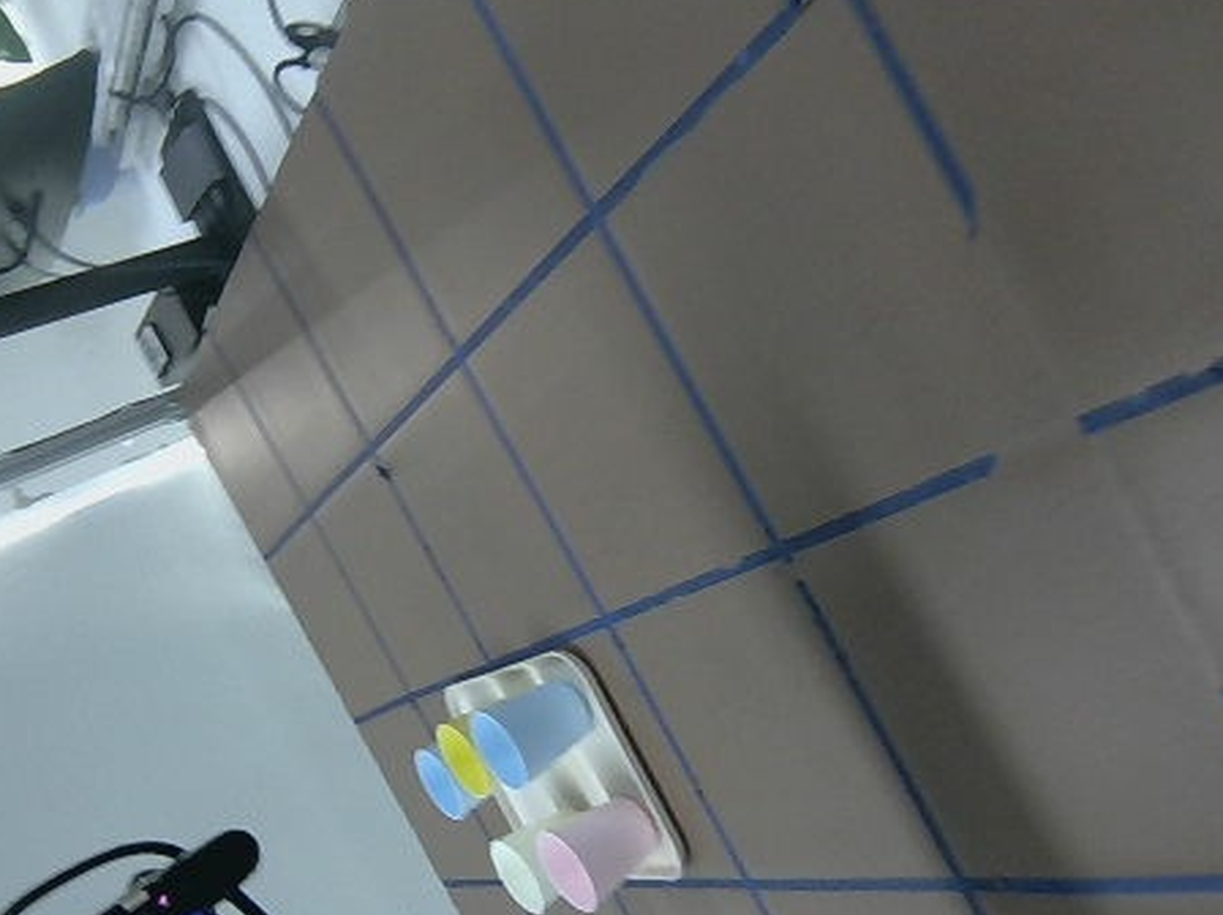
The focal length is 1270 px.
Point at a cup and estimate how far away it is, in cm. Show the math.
Position in the image: (595, 851)
Edge pixels: (553, 884), (634, 803)
Size in the image = √((634 − 553)² + (884 − 803)²) = 115 px
True size ≈ 9.7 cm
Depth = focal length × true size / size in the image = 1270 × 9.7 / 115 = 107.1 cm
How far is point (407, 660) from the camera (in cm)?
138.2
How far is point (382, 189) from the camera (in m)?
0.986
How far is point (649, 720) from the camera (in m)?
1.014
